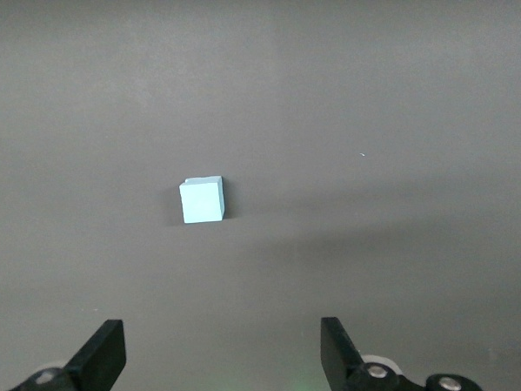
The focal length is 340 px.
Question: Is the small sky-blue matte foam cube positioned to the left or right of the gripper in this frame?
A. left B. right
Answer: A. left

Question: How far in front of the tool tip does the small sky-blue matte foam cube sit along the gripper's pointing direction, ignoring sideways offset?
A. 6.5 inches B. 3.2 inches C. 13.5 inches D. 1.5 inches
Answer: C. 13.5 inches

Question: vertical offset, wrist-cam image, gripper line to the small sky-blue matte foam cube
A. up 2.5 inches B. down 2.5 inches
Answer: A. up 2.5 inches

